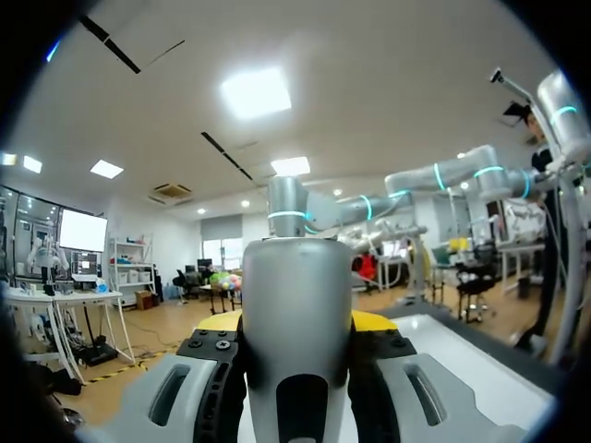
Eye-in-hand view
**Give the depth of point (158, 292) relative to the camera. Use m.**
3.72 meters

**Say how far point (218, 136) is from point (377, 89). Use m.**
2.02 meters

**Checking: how far is point (277, 142) from my camera right now? Use m.**
2.61 meters

**Which is farther away in this picture, point (189, 324) or point (240, 171)?**
point (240, 171)

**Which is the more distant of point (218, 136) and point (377, 89)?**
point (218, 136)

**How far does point (329, 94) lie from the point of view of this shot? Use m.**
1.74 meters

